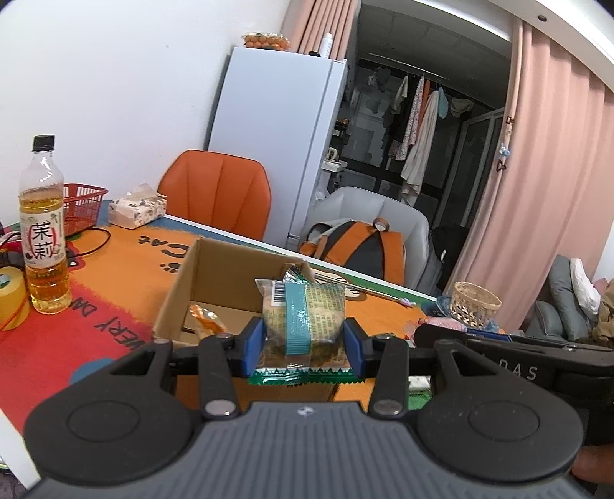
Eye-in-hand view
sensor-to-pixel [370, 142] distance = 129 inches
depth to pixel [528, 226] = 58 inches
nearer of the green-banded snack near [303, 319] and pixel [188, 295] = the green-banded snack near [303, 319]
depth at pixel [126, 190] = 33 inches
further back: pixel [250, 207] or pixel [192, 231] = pixel [250, 207]
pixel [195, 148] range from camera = 47 inches
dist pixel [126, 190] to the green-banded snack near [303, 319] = 39 inches
